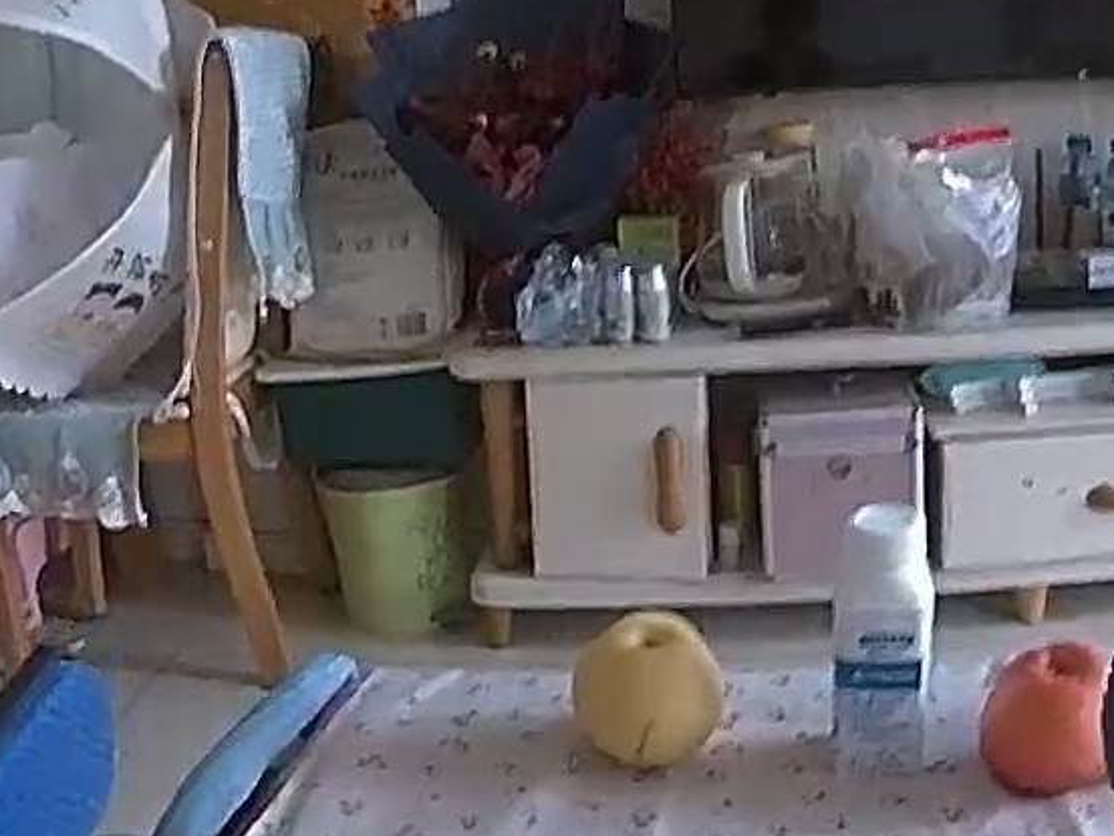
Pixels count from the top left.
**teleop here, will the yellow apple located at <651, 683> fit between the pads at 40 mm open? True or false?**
false

